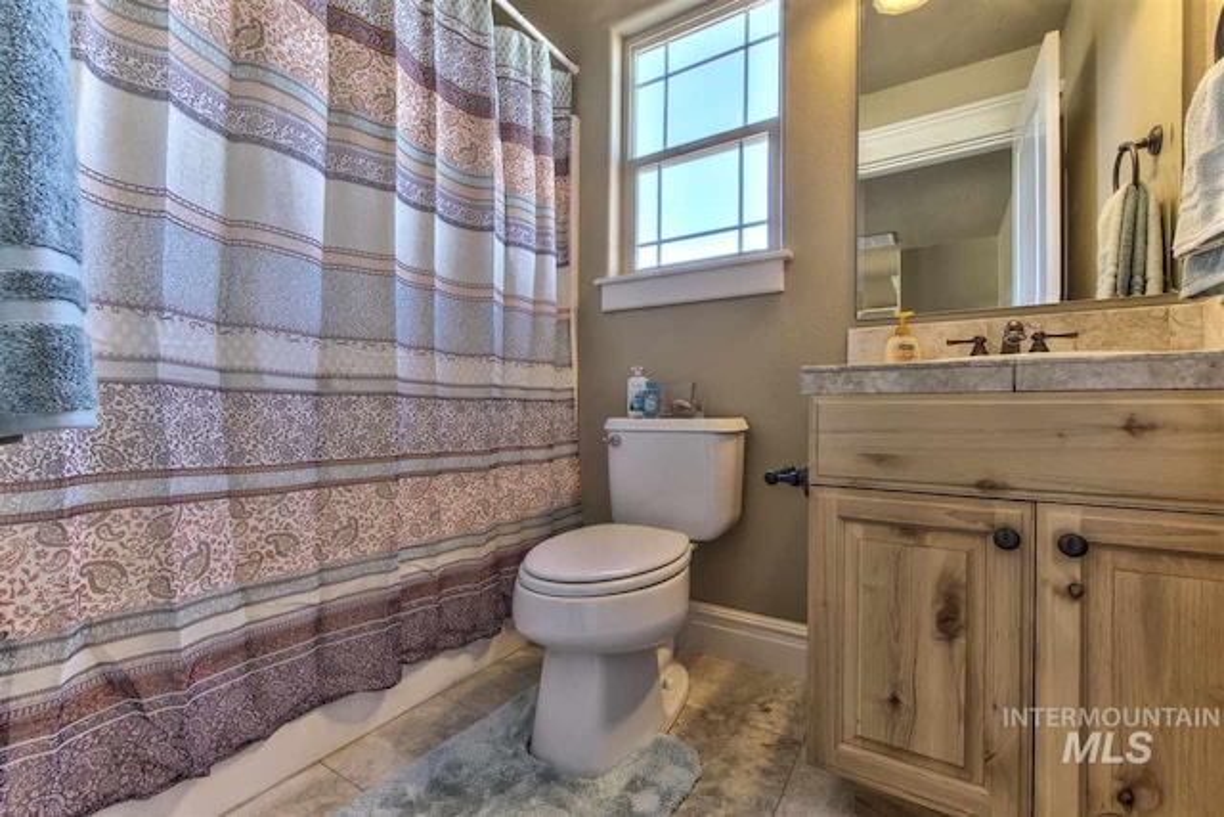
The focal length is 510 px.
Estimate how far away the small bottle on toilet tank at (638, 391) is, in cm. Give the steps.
Endpoints: (639, 365), (633, 417)
True span: about 16.3 cm
Apparent span = sqrt((639 - 633)^2 + (417 - 365)^2) = 52 px
Depth = focal length * true span / apparent span = 510 * 16.3 / 52 = 159.9 cm
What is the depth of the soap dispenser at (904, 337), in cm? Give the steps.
Endpoints: (902, 310), (902, 363)
True span: about 12.6 cm
Apparent span = 363 - 310 = 53 px
Depth = focal length * true span / apparent span = 510 * 12.6 / 53 = 121.2 cm
